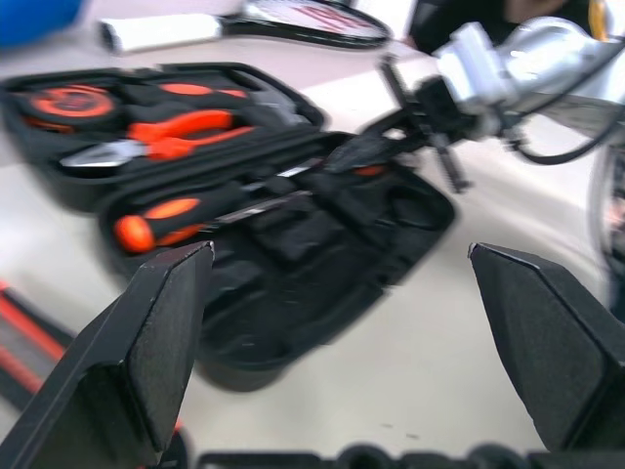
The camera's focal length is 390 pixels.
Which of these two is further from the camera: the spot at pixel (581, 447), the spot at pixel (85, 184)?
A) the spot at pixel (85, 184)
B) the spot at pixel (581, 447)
A) the spot at pixel (85, 184)
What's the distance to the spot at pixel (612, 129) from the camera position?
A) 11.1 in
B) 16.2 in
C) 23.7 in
A) 11.1 in
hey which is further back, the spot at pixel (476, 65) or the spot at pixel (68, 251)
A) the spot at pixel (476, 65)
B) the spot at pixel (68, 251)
A) the spot at pixel (476, 65)
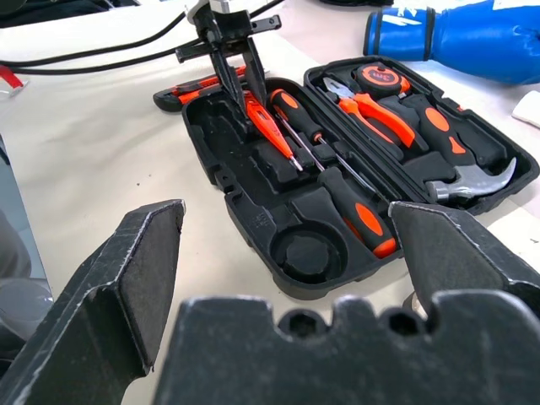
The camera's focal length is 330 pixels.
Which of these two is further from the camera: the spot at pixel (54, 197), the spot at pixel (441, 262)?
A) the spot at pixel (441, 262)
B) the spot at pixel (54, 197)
B) the spot at pixel (54, 197)
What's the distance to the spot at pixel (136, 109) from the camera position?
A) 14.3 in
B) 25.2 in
A) 14.3 in
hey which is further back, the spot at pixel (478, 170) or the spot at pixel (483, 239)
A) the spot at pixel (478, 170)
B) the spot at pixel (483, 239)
A) the spot at pixel (478, 170)
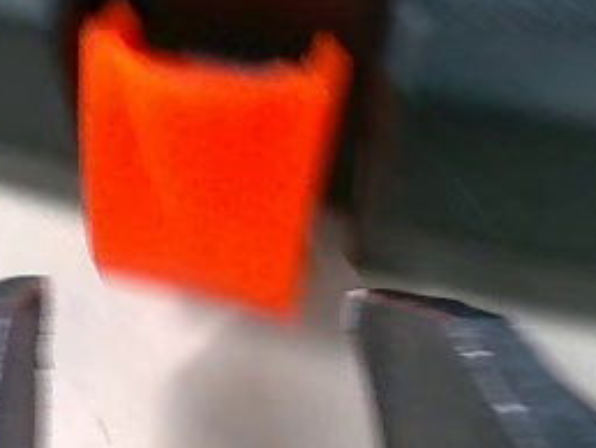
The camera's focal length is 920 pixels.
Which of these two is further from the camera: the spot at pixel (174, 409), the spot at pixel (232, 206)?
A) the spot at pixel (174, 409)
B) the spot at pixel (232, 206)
A) the spot at pixel (174, 409)
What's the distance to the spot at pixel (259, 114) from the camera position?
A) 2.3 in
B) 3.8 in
B) 3.8 in
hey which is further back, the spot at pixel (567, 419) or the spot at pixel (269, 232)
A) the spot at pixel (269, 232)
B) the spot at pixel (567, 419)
A) the spot at pixel (269, 232)
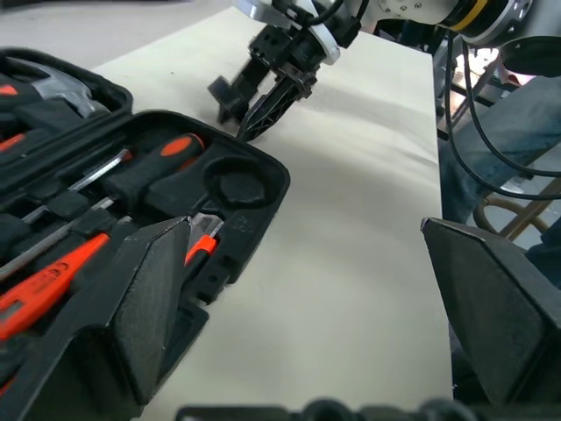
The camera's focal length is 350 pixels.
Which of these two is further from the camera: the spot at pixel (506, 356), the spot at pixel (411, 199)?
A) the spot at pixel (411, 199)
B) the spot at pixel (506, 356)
A) the spot at pixel (411, 199)
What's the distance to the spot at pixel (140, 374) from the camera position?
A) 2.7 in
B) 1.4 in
A) 2.7 in
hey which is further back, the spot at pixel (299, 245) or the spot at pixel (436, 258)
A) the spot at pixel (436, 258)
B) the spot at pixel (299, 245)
B) the spot at pixel (299, 245)
